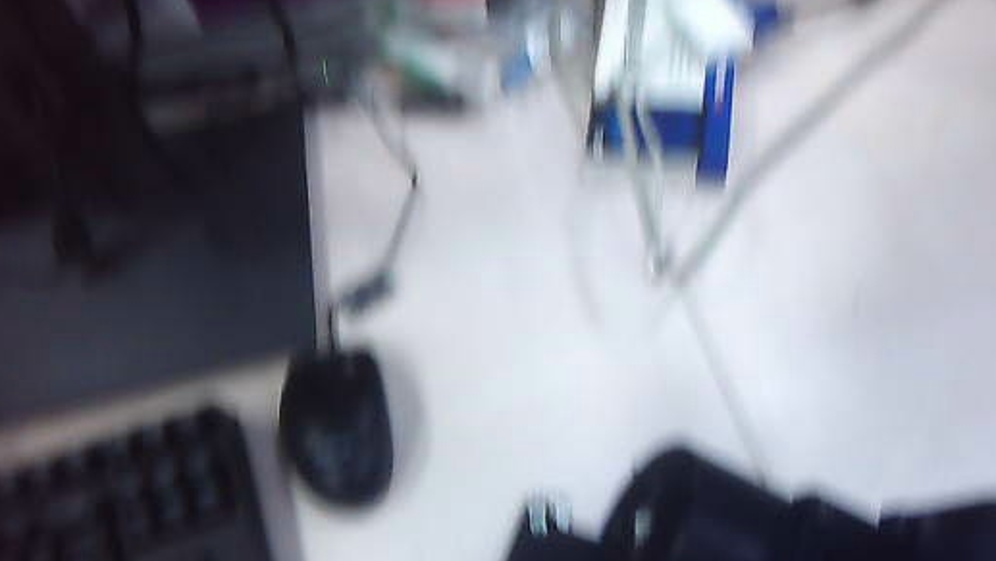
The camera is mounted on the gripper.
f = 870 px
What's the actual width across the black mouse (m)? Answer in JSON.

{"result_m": 0.063}

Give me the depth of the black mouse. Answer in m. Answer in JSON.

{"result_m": 0.498}

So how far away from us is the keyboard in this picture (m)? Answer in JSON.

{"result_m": 0.471}

